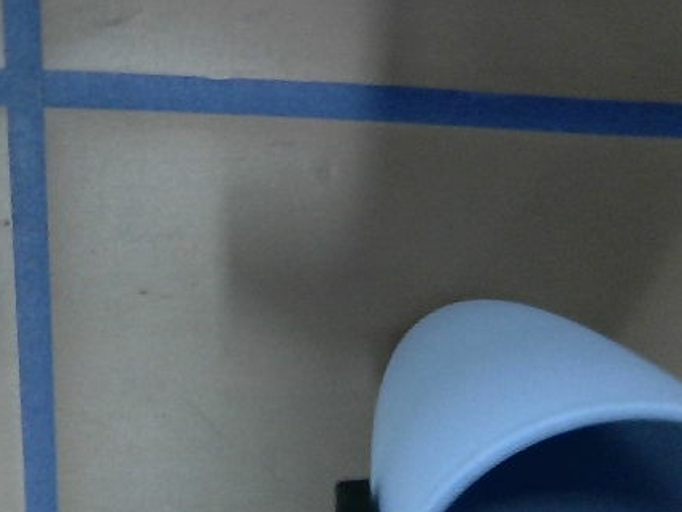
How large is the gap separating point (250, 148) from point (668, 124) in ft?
0.40

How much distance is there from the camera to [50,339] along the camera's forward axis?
0.722ft

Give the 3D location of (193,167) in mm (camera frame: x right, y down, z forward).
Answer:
(-42, -25, 209)

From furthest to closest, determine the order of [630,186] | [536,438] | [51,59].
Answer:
[630,186] → [51,59] → [536,438]

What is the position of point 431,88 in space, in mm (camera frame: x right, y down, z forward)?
(26, -48, 208)

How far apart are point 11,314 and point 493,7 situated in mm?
165

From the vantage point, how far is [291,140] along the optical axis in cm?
20.9

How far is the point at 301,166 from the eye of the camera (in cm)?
21.1

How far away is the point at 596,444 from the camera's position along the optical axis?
205mm

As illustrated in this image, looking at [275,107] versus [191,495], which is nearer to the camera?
[275,107]

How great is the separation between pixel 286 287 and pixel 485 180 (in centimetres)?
6.7

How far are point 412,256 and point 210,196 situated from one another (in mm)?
62

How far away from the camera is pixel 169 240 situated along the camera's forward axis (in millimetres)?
215

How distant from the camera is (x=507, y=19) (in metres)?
0.20

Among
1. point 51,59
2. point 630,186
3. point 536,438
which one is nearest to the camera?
point 536,438

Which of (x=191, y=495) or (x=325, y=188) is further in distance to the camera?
(x=191, y=495)

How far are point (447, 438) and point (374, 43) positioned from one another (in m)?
0.11

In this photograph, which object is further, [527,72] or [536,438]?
[527,72]

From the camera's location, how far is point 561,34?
0.21 meters

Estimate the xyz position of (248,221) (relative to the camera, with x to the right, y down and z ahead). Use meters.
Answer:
(-0.027, -0.010, 0.215)

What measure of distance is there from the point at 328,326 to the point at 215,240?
0.04m

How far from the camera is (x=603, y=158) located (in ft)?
0.71

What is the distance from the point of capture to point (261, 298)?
0.22 m
